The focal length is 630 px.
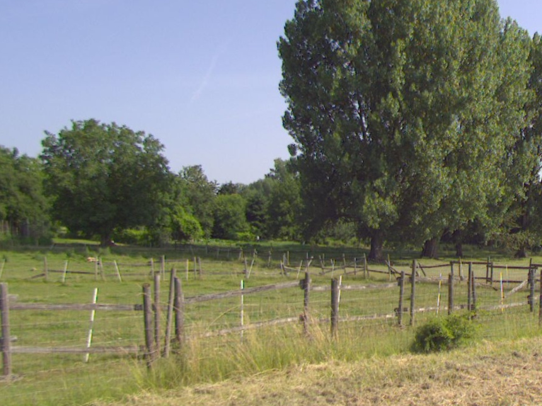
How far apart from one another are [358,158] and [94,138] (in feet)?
120

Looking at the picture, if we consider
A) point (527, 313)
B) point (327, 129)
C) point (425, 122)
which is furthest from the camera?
point (425, 122)

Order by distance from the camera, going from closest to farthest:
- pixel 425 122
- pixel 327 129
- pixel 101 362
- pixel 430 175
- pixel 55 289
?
pixel 101 362
pixel 55 289
pixel 430 175
pixel 327 129
pixel 425 122

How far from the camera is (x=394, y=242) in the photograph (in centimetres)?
6379

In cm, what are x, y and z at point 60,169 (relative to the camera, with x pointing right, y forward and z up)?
(-2446, 8175, 363)

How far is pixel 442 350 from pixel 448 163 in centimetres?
6010

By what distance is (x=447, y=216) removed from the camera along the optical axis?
222ft

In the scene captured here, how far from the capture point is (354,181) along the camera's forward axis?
191ft

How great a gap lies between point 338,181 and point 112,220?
34.9 meters

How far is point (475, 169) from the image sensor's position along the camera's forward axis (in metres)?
62.6

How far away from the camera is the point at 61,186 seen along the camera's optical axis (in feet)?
262

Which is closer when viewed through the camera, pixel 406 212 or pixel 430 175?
pixel 430 175

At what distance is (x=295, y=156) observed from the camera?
64415mm

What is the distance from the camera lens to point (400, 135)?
57128 millimetres

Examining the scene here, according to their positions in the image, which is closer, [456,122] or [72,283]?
[72,283]

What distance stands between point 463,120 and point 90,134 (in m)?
45.5

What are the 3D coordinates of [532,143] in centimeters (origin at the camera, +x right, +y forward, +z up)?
(3314, 7548, 745)

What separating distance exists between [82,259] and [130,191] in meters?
23.6

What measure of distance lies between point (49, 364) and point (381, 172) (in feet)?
163

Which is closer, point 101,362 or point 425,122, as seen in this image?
point 101,362

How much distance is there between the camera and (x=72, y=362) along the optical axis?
37.2ft

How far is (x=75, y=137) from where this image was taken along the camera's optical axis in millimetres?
81785

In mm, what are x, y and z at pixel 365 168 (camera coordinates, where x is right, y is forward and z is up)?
(9343, 61066, 3329)
